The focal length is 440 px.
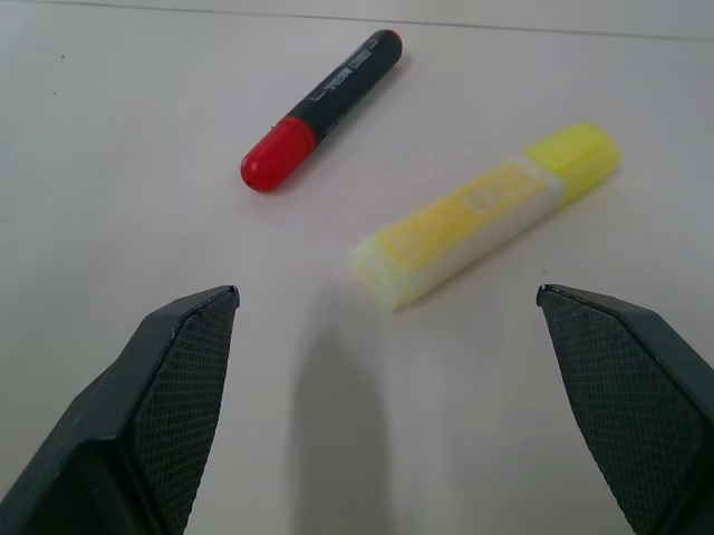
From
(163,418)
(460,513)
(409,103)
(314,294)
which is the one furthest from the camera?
(409,103)

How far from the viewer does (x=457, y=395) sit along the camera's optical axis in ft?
0.386

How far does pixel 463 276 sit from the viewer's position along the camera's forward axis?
141mm

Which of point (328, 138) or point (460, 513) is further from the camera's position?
point (328, 138)

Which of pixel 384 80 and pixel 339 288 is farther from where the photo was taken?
pixel 384 80

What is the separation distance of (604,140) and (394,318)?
0.109 metres

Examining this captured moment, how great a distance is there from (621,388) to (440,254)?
0.236 ft

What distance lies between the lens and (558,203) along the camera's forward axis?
0.154 metres

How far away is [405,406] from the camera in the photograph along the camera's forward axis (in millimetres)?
117

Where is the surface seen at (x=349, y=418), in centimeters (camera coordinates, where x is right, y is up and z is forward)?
(-0.1, -3.9, 11.5)

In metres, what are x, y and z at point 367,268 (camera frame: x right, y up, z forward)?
(0.005, 0.000, 0.139)

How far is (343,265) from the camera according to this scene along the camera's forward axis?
0.144 m

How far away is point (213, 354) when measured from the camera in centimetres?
8.5

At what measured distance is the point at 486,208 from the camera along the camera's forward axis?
0.478 ft

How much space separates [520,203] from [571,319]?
70 millimetres

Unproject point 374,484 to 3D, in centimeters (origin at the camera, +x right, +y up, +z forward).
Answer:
(0.5, -5.2, 10.5)

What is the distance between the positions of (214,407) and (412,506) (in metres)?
0.053

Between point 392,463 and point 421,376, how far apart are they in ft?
0.081

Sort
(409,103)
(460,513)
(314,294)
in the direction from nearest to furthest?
(460,513)
(314,294)
(409,103)

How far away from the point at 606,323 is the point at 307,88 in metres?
0.175

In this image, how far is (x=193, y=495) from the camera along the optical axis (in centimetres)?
7.1

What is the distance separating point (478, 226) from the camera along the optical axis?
0.143 meters

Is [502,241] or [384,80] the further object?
[384,80]
